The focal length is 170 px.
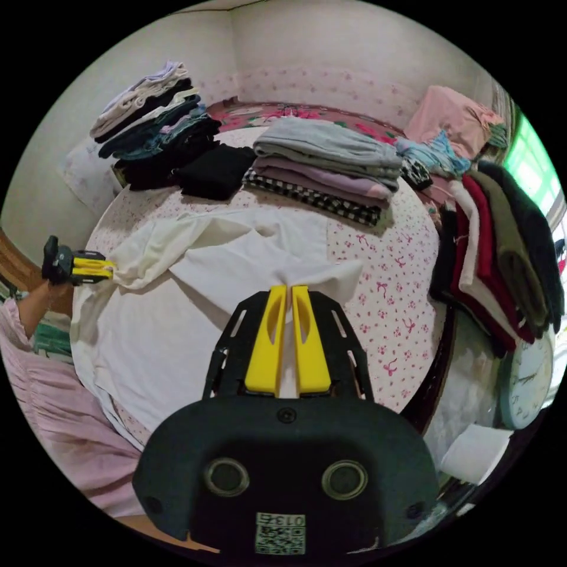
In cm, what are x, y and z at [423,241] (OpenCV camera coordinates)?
(43.9, -14.8, 39.9)

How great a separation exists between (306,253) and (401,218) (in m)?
0.36

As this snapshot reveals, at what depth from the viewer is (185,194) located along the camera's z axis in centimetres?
48.5

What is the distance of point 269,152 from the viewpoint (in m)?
0.34

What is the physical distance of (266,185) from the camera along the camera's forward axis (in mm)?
445

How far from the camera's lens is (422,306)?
1.070 ft

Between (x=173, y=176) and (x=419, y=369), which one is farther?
(x=173, y=176)

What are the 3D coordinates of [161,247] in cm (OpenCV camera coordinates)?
(-31.5, -10.7, 35.4)

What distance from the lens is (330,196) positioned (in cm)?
40.0

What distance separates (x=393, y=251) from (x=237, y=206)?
1.503 feet

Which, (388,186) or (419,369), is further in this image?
(388,186)

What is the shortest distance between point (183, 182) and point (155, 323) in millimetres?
467

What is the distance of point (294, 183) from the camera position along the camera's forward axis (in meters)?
0.41

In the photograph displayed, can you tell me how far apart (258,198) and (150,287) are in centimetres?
39.6

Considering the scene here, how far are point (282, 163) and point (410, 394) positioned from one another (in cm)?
64.2

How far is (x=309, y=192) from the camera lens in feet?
1.36

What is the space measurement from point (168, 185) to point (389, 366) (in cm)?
94.6

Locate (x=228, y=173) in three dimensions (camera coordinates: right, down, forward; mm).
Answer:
(-172, -356, 429)

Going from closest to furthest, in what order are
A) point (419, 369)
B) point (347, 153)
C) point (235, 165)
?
point (419, 369)
point (347, 153)
point (235, 165)

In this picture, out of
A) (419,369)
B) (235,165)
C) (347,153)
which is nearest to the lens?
(419,369)

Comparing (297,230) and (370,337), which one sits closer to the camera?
(370,337)

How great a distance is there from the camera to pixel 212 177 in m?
0.41

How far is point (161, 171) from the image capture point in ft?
1.50
